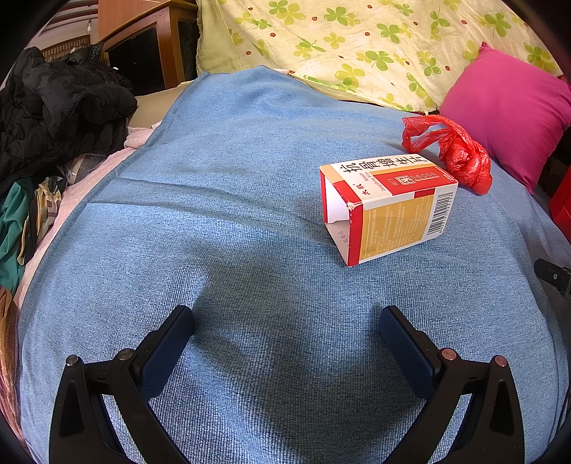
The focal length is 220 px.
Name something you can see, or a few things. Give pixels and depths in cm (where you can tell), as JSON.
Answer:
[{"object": "clover-print quilt", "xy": [357, 46]}, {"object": "wooden cabinet", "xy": [150, 46]}, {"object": "blue blanket", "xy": [250, 178], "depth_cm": 19.4}, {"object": "crumpled red plastic bag", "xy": [453, 150], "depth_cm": 16.6}]

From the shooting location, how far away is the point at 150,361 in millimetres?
60

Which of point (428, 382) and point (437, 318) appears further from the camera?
point (437, 318)

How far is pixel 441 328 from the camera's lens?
95mm

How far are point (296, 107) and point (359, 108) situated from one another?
167mm

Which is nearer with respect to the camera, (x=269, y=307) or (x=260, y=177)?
(x=269, y=307)

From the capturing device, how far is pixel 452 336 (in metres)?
0.090

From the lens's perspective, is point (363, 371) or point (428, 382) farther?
point (363, 371)

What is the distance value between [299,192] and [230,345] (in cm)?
13.0

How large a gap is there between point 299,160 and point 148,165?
0.671ft

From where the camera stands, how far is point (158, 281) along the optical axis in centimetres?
12.2

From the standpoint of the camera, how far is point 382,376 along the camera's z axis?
8.5 centimetres

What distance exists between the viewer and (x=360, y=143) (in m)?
0.246

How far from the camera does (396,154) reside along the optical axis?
0.744 ft

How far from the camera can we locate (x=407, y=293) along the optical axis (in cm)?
11.3

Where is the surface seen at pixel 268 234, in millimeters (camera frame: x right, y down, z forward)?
(-11, -7, 147)

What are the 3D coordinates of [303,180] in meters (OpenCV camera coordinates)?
(0.016, -0.058, 0.191)

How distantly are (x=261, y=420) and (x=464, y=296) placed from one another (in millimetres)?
138
